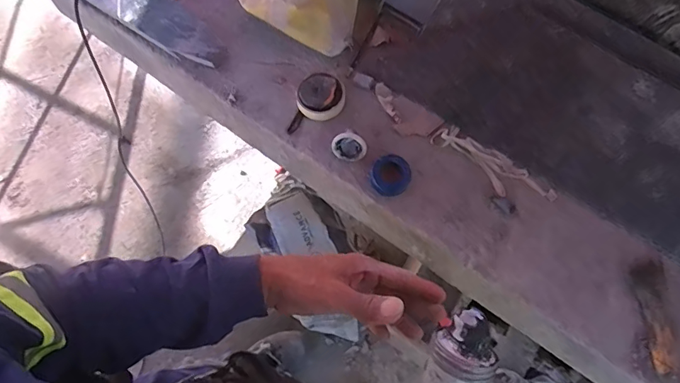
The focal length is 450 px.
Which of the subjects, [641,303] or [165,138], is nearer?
[641,303]

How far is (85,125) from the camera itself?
157.5cm

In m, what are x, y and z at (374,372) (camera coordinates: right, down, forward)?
(0.099, 0.524, 1.314)

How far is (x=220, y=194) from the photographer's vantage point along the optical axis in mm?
1507

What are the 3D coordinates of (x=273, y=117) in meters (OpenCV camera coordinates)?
(-0.115, -0.128, 0.784)

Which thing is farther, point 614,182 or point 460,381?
point 614,182

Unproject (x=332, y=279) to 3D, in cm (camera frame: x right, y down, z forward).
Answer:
(-0.7, 8.3, 42.7)

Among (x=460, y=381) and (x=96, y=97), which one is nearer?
(x=460, y=381)

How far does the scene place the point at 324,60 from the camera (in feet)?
2.60

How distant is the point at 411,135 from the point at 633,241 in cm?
38.7

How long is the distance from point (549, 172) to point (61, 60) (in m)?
1.68

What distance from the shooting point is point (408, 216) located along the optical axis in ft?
2.38

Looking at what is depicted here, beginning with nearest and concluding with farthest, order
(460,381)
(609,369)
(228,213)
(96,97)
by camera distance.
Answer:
(460,381), (609,369), (228,213), (96,97)

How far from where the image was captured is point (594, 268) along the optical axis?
72.2 cm

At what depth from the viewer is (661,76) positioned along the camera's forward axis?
67.5 centimetres

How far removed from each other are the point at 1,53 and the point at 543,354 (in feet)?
6.69

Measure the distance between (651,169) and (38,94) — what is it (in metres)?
1.84

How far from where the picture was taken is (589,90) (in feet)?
2.31

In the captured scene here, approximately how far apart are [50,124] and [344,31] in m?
1.28

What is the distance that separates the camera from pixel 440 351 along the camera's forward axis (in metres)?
0.39

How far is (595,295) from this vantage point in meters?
0.71

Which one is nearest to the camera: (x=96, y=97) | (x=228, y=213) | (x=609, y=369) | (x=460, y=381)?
(x=460, y=381)

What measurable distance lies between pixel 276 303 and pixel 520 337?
0.74 meters
